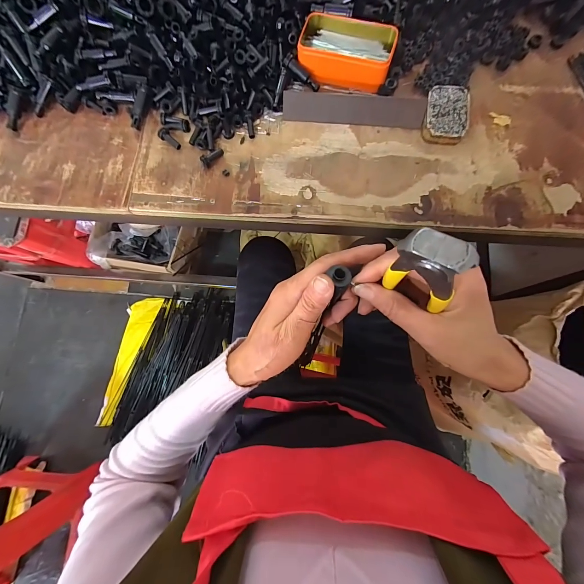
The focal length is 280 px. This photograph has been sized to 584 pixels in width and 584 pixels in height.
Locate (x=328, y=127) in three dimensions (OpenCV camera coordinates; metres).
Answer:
(0.058, -0.264, 0.445)

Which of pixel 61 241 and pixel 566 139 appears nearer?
pixel 566 139

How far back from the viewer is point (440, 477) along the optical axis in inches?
8.69

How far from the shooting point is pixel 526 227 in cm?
38.9

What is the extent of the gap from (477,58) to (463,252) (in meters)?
0.522

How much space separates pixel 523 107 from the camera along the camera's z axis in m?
0.422

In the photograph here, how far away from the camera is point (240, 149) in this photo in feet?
1.452

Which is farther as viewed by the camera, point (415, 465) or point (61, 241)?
point (61, 241)

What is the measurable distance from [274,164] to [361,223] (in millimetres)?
164

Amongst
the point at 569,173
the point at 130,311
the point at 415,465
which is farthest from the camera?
the point at 130,311

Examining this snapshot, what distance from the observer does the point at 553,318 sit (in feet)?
1.791

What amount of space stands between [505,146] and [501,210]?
0.105 m

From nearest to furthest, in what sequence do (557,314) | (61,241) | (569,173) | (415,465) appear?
(415,465), (569,173), (557,314), (61,241)

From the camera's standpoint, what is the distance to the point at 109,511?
264 mm

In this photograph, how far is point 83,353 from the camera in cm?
110.6

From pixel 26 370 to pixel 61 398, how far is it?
18.1 centimetres

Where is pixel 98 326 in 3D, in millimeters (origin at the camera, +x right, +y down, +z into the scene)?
(-782, 139, 1118)

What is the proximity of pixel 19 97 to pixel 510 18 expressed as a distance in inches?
31.65

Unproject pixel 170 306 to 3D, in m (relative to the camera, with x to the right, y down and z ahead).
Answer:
(-0.493, 0.059, 1.126)

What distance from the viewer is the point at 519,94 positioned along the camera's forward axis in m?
0.427

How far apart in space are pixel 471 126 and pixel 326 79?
23.4cm

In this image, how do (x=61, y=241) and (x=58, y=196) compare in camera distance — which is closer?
(x=58, y=196)

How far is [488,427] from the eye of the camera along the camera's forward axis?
1.802 feet
